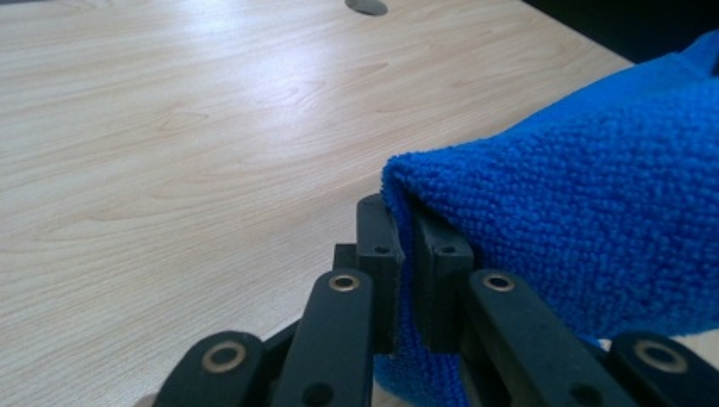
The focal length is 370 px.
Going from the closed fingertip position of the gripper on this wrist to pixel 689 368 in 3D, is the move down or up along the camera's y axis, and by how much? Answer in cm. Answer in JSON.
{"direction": "down", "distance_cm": 1.6}

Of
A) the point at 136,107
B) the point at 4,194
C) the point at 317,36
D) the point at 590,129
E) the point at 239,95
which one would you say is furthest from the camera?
the point at 317,36

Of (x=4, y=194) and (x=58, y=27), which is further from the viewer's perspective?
(x=58, y=27)

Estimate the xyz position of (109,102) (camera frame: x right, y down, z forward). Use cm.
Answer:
(-16.7, -6.7, 24.3)

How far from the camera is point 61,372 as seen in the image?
14.5cm

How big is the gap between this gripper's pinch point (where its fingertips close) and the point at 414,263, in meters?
0.026

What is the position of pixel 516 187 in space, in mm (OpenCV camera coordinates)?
(36, -4, 86)

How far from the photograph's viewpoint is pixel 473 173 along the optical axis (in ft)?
0.293

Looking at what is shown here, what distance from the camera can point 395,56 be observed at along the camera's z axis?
352mm

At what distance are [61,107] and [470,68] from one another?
33.6 centimetres

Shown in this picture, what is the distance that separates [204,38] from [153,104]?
96 mm

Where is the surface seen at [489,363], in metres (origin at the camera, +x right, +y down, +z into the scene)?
(0.023, 0.028, 0.065)

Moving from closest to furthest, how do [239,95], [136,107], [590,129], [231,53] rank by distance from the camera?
[590,129] → [136,107] → [239,95] → [231,53]

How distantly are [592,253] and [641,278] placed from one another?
1.1 cm

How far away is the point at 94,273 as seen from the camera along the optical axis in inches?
6.75

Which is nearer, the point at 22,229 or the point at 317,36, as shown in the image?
the point at 22,229

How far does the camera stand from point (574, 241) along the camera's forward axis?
8.1 centimetres

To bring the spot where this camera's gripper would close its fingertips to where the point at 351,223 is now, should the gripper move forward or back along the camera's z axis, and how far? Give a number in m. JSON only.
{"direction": "forward", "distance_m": 0.105}

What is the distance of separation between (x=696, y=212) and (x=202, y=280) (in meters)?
0.183

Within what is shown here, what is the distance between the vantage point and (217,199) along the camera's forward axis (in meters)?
0.211

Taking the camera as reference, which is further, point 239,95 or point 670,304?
point 239,95

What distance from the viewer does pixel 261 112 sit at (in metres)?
0.264

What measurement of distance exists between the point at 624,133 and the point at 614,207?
17 mm

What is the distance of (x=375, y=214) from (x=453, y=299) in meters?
0.029

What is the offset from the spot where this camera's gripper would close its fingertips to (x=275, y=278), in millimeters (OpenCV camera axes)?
(-53, 31, 74)

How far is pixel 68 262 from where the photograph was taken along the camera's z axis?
0.566 feet

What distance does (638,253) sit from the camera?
0.078 meters
